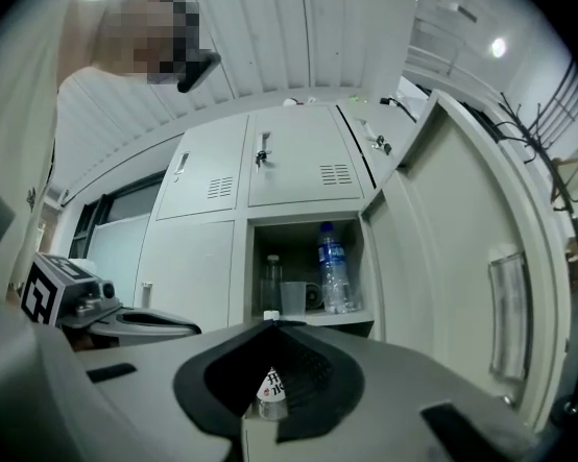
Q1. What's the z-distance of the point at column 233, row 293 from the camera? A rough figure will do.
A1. ~27 centimetres

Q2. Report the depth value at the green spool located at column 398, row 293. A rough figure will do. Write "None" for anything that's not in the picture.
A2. None

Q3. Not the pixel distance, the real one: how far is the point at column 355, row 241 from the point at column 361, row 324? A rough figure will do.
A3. ~22 centimetres

